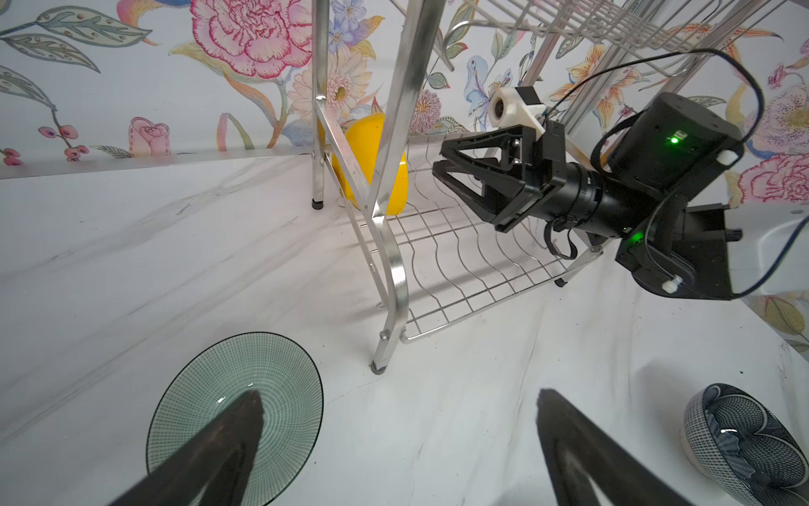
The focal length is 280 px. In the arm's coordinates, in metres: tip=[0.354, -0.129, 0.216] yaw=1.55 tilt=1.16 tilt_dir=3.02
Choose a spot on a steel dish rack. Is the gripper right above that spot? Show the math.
Steel dish rack: at (448, 267)
Going straight down, the gripper lands at: (347, 463)
Error right in the image ≈ 0.119 m
Error up in the image ≈ 0.213 m
Image right, in the arm's axes = (cos(yaw), sin(yaw)) = (cos(1.55), sin(1.55)) = (0.021, 1.000)
Image up, in the arm's axes = (-sin(yaw), cos(yaw)) = (-1.000, 0.021)
Move = error right * image right + error up * image up = 0.119 * (0.021, 1.000) + 0.213 * (-1.000, 0.021) = (-0.211, 0.123) m
New position = tip + move = (0.354, -0.129) + (-0.211, 0.123) = (0.143, -0.006) m
Length of the move = sqrt((-0.211)^2 + 0.123^2) = 0.244 m
Lined up (within 0.02 m)? 0.244 >= 0.02, so no
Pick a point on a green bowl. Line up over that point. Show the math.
Green bowl: at (257, 361)
Going straight down, the gripper lands at: (347, 463)
Error right in the image ≈ -0.088 m
Error up in the image ≈ 0.065 m
Image right, in the arm's axes = (cos(yaw), sin(yaw)) = (cos(1.55), sin(1.55)) = (0.021, 1.000)
Image up, in the arm's axes = (-sin(yaw), cos(yaw)) = (-1.000, 0.021)
Move = error right * image right + error up * image up = -0.088 * (0.021, 1.000) + 0.065 * (-1.000, 0.021) = (-0.067, -0.087) m
New position = tip + move = (0.354, -0.129) + (-0.067, -0.087) = (0.287, -0.216) m
Length of the move = sqrt((-0.067)^2 + (-0.087)^2) = 0.110 m
Already lined up (within 0.02 m)? 0.110 >= 0.02, so no
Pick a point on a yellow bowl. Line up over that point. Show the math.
Yellow bowl: at (363, 134)
Going straight down, the gripper lands at: (347, 463)
Error right in the image ≈ -0.021 m (measured parallel to the ground, though from here the point appears right of the landing spot)
Error up in the image ≈ 0.253 m
Image right, in the arm's axes = (cos(yaw), sin(yaw)) = (cos(1.55), sin(1.55)) = (0.021, 1.000)
Image up, in the arm's axes = (-sin(yaw), cos(yaw)) = (-1.000, 0.021)
Move = error right * image right + error up * image up = -0.021 * (0.021, 1.000) + 0.253 * (-1.000, 0.021) = (-0.253, -0.016) m
New position = tip + move = (0.354, -0.129) + (-0.253, -0.016) = (0.101, -0.145) m
Length of the move = sqrt((-0.253)^2 + (-0.016)^2) = 0.254 m
Already lined up (within 0.02 m)? 0.254 >= 0.02, so no
